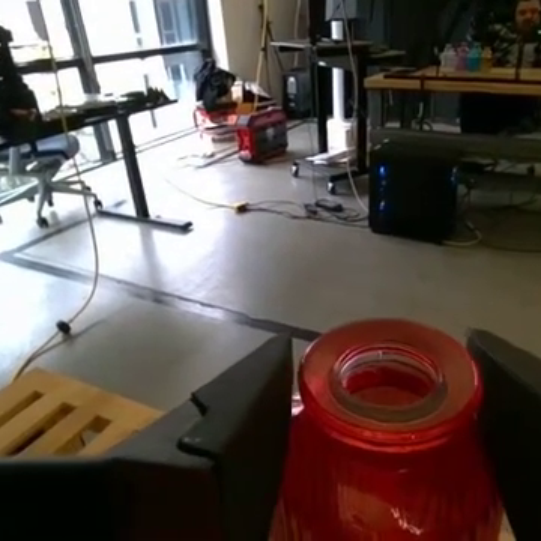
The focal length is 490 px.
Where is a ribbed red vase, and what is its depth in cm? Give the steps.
Pixel: (389, 480)
Edge pixels: (292, 430), (475, 430)
Apparent size = 475 - 292 = 183 px
Real size ≈ 3.3 cm
Depth = focal length · real size / apparent size = 490 · 3.3 / 183 = 8.8 cm
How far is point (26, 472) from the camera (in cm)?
3.5
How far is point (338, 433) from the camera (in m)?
0.082
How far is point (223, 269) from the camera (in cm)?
255.1
